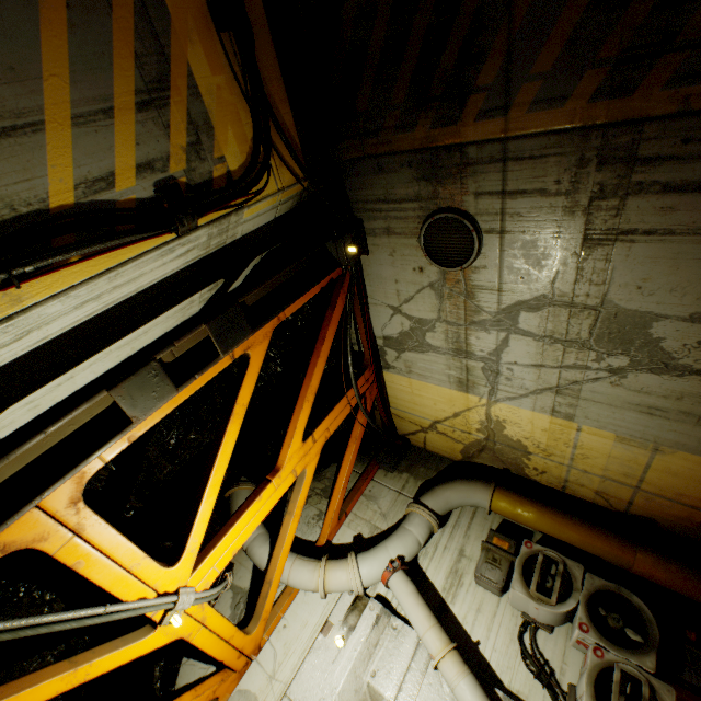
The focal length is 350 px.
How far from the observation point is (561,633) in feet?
16.4

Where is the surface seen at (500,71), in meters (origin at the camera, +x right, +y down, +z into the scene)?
(1.40, -2.61, 3.28)

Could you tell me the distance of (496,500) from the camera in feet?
19.8

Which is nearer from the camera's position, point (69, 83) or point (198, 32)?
point (69, 83)

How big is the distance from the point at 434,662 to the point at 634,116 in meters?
6.43

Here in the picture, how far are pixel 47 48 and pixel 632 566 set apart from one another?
832cm

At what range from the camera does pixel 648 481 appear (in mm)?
5047

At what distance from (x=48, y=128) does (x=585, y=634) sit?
7.50 meters

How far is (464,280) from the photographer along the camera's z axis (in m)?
4.79

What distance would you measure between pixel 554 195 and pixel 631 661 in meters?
5.50

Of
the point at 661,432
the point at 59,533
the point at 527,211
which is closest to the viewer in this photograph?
the point at 59,533

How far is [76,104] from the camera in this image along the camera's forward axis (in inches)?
97.8

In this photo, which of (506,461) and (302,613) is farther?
(506,461)

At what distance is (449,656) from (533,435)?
3.34 meters

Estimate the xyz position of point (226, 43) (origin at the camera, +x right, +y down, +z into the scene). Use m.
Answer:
(-1.15, -2.84, 3.24)

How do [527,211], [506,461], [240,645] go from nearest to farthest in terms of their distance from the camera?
[527,211] → [240,645] → [506,461]

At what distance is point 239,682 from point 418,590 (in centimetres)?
307

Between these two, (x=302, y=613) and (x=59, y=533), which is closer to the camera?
(x=59, y=533)

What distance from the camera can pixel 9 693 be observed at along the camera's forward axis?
9.62ft

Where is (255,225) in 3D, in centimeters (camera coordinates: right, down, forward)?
(-114, -150, 420)

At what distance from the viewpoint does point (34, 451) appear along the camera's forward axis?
281 cm

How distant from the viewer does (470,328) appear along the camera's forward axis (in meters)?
5.20

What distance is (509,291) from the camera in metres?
4.52
